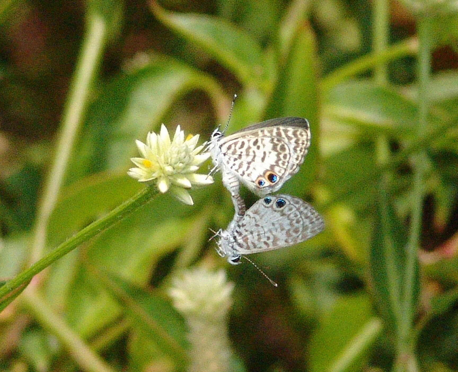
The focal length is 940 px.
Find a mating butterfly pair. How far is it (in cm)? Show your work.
Pixel: (264, 177)
Opposite edges: (263, 250), (264, 121)
Span in the image = √((264 − 263)² + (250 − 121)²) = 129 px
Actual span ≈ 1.7 cm
Distance from the camera = focal length × actual span ÷ span in the image = 940 × 1.7 ÷ 129 = 12.4 cm
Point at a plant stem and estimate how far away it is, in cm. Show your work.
Pixel: (417, 190)
Opposite edges: (406, 353), (425, 14)
Span in the image = √((425 − 406)² + (353 − 14)²) = 340 px
Actual span ≈ 5.6 cm
Distance from the camera = focal length × actual span ÷ span in the image = 940 × 5.6 ÷ 340 = 15.5 cm
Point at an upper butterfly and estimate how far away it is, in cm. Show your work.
Pixel: (260, 154)
Opposite edges: (214, 168), (310, 137)
Span in the image = √((310 − 214)² + (168 − 137)²) = 101 px
Actual span ≈ 1.4 cm
Distance from the camera = focal length × actual span ÷ span in the image = 940 × 1.4 ÷ 101 = 13.0 cm
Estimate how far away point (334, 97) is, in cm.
17.9
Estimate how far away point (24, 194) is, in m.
0.188
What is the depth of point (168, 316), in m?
0.155
